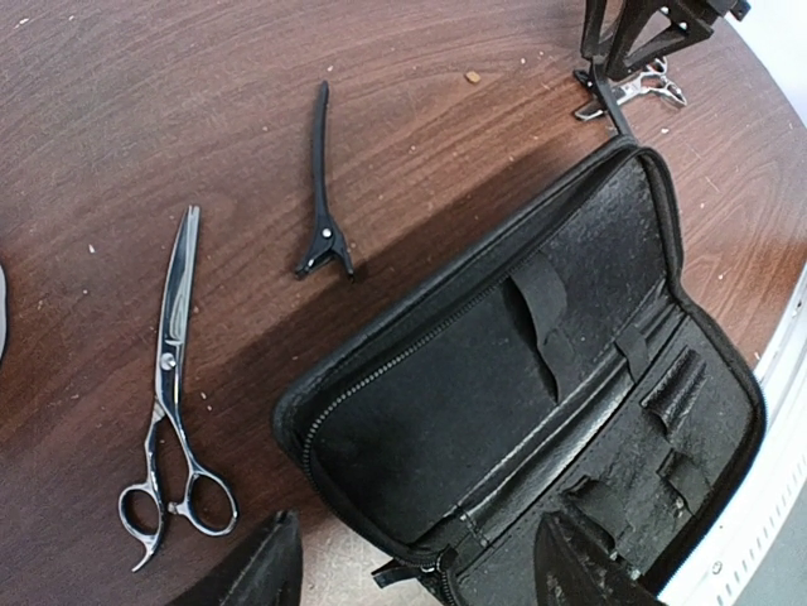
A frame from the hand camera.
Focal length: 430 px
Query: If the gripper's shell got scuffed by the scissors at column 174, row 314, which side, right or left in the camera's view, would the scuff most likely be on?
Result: left
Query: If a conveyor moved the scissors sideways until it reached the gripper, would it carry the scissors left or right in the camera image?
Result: right
